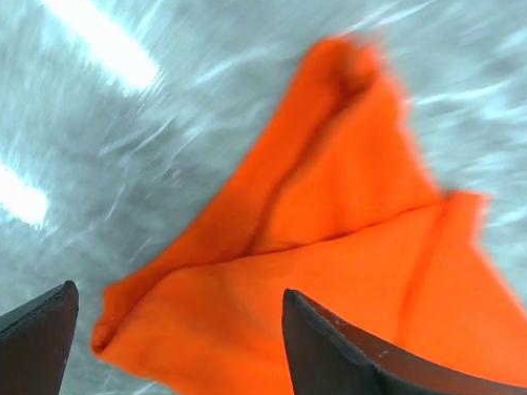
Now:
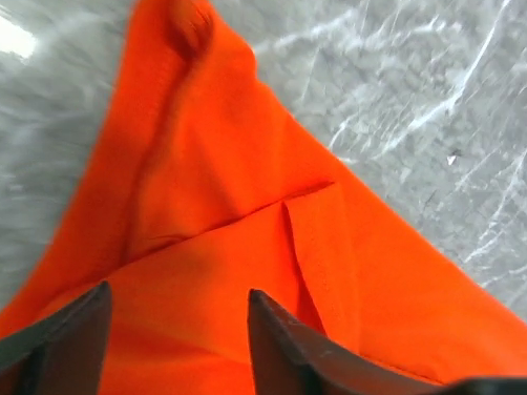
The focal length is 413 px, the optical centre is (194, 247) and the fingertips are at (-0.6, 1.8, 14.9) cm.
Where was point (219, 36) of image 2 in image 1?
[376, 84]
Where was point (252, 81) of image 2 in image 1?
[391, 128]
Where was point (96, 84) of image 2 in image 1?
[259, 106]
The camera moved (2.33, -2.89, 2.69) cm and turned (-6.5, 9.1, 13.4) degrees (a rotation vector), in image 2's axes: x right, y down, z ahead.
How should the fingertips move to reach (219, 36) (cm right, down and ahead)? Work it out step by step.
Same point in image 1: (376, 84)
Lens distortion: small
With the camera's turn undone = (376, 84) rotated by (6.5, -9.1, -13.4) degrees = (263, 6)
Parallax in x = 263 - 219 = 44 px
Pixels from centre = 263 - 194 = 69 px
Depth = (focal length * move right - pixels from centre * move ahead) / parallax = (413 * 2.33 - 69 * 2.69) / 44 = (962.29 - 185.61) / 44 = 776.68 / 44 = 17.7 cm
Right of the camera = (x - centre x) * depth / focal length = (219 - 194) * 17.7 / 413 = 1.1 cm
Down from the camera = (y - centre y) * depth / focal length = (36 - 247) * 17.7 / 413 = -9.0 cm
From the fingertips = (right, down, depth) - fingertips = (1.1, -9.0, 17.7) - (-0.6, 1.8, 14.9) = (1.7, -10.8, 2.8) cm
Between the fingers? no
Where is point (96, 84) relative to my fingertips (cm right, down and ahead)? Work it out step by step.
Same point in image 1: (259, 106)
Lens distortion: small
With the camera's turn undone = (259, 106) rotated by (6.5, -9.1, -13.4) degrees = (154, 49)
Parallax in x = 154 - 96 = 58 px
Pixels from centre = 154 - 194 = -40 px
Depth = (focal length * move right - pixels from centre * move ahead) / parallax = (413 * 2.33 - (-40) * 2.69) / 58 = (962.29 - (-107.6)) / 58 = 1069.89 / 58 = 18.4 cm
Right of the camera = (x - centre x) * depth / focal length = (96 - 194) * 18.4 / 413 = -4.4 cm
Down from the camera = (y - centre y) * depth / focal length = (84 - 247) * 18.4 / 413 = -7.3 cm
From the fingertips = (right, down, depth) - fingertips = (-4.4, -7.3, 18.4) - (-0.6, 1.8, 14.9) = (-3.8, -9.1, 3.5) cm
Between the fingers? no
